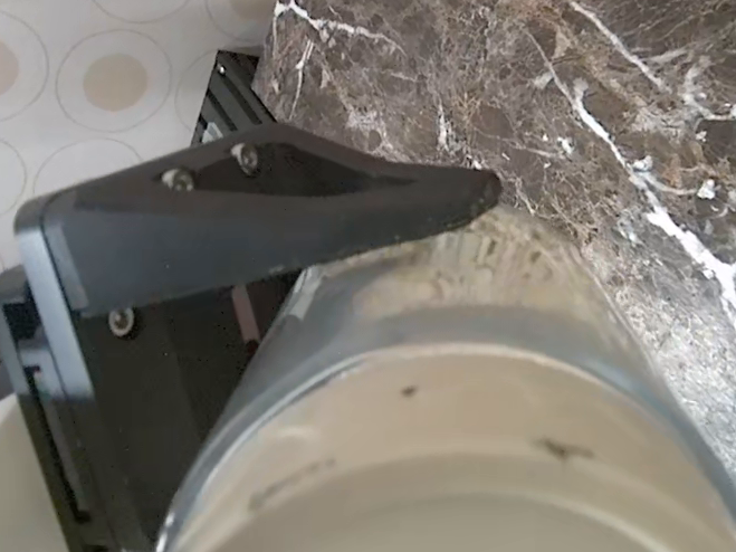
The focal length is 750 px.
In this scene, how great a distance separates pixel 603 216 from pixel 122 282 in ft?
1.05

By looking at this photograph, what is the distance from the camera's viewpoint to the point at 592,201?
417mm

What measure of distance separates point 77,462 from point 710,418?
1.015 feet

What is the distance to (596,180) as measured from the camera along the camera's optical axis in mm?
412

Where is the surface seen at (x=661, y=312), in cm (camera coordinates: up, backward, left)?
(-1.7, -38.7, -15.7)

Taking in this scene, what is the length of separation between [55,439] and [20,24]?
591 mm

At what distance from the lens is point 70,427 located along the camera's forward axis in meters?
0.16

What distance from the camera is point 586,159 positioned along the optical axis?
1.371 feet

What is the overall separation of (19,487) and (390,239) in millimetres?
91

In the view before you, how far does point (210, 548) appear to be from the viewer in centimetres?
7.8

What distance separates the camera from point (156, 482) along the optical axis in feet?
0.55

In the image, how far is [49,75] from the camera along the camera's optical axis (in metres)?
0.70

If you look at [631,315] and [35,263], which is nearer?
[35,263]

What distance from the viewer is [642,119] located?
385 mm

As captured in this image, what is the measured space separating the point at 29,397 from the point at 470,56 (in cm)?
38.1

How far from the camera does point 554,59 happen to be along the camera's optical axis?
43.1 centimetres

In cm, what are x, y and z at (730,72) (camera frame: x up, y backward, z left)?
(9.4, -34.3, -18.1)

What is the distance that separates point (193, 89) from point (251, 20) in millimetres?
90

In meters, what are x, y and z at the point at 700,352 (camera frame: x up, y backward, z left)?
(-0.035, -0.371, -0.170)
